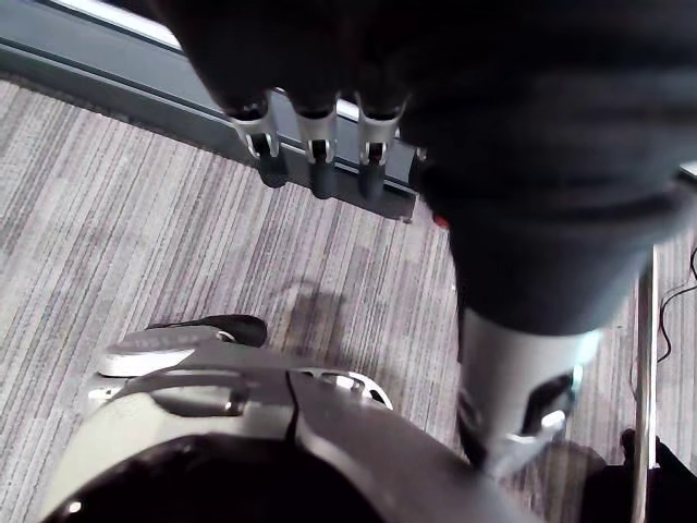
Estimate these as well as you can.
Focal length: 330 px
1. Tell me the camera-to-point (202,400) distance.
~16.1 cm.
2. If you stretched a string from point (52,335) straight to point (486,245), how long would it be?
~61.2 cm.
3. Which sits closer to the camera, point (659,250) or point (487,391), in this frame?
Point (487,391).
